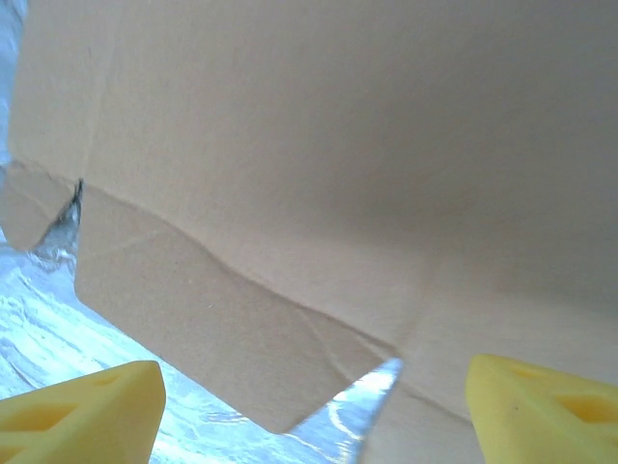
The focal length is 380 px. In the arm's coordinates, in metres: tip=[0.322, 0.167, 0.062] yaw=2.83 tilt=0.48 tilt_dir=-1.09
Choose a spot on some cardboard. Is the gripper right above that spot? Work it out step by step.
Cardboard: at (338, 145)
Spot straight below the gripper: (361, 313)
Error right in the picture ≈ -0.008 m
Error up in the picture ≈ 0.060 m
Picture right, in the arm's axes = (cos(yaw), sin(yaw)) = (cos(2.83), sin(2.83)) = (-0.952, 0.307)
Picture up, in the arm's axes = (-sin(yaw), cos(yaw)) = (-0.307, -0.952)
Move = error right × picture right + error up × picture up = -0.008 × (-0.952, 0.307) + 0.060 × (-0.307, -0.952) = (-0.011, -0.060) m
Target = tip + move = (0.322, 0.167) + (-0.011, -0.060) = (0.311, 0.107) m
Distance to move = √((-0.011)² + (-0.060)²) = 0.061 m
Lined up (within 0.02 m)? 0.061 ≥ 0.02, so no
